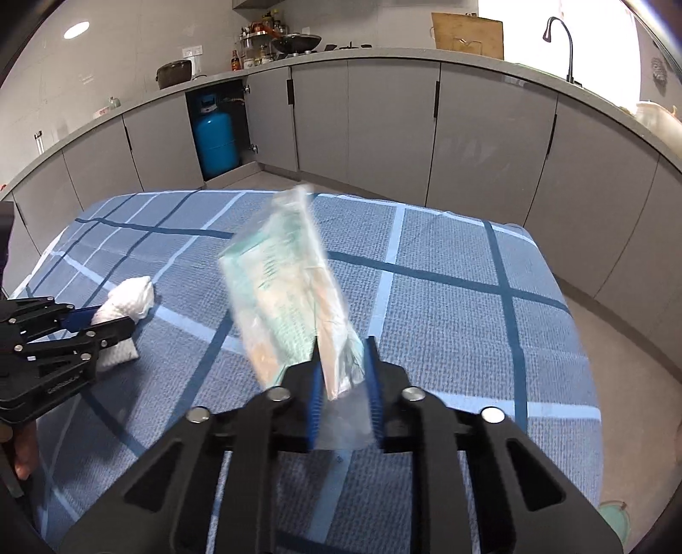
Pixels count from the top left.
Where along the depth axis is the spot at x=336, y=154, counting from the camera?
about 120.9 cm
how far is the spot at x=530, y=333 from the spot at x=532, y=123 in real life
about 82.2 cm
How far is the spot at x=434, y=330 to the spot at x=297, y=339?
about 9.9 cm
Let me know the depth of the spot at x=517, y=345.
about 15.5 cm
Under 10 cm from the camera, the spot at x=455, y=361? True or false?
false
Can you tell me which is farther away, the spot at x=297, y=339 or the spot at x=434, y=330?
the spot at x=434, y=330
Distance, the spot at x=517, y=345 to the spot at x=336, y=154?
about 125.9 cm
Estimate depth: the spot at x=530, y=333.
about 16.1 cm
